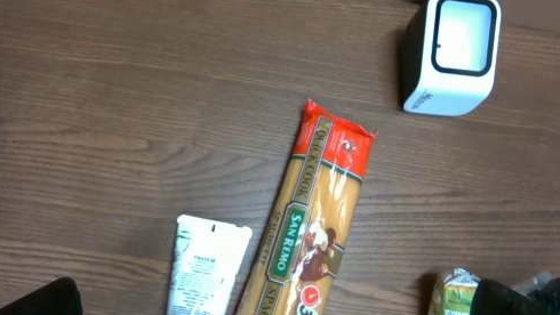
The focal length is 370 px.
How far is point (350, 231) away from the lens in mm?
411

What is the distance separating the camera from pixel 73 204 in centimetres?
37.0

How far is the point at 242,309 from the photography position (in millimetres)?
344

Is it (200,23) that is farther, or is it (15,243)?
(200,23)

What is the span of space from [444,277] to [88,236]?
0.37 m

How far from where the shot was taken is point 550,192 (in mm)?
468

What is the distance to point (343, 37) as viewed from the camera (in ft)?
1.58

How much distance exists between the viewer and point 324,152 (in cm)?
38.9

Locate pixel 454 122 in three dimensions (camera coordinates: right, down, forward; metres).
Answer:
(0.220, -0.044, 0.474)

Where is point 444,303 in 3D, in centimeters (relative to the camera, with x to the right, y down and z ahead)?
(16.6, 14.8, 37.4)

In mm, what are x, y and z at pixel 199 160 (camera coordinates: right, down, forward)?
(-88, 3, 405)

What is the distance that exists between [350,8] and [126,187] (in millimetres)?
359

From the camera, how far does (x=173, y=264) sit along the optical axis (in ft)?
1.21

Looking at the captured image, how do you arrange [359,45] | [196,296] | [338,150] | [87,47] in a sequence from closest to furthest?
[196,296]
[338,150]
[87,47]
[359,45]

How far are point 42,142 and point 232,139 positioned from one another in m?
0.20

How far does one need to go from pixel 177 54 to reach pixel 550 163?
0.49m

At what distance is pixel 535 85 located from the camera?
20.20 inches

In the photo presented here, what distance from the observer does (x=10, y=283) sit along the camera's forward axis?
340mm

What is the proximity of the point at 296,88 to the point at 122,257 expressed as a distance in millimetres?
269

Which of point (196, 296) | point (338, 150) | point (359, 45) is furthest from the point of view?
point (359, 45)

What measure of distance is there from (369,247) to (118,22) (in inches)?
15.33

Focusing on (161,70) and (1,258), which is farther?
(161,70)
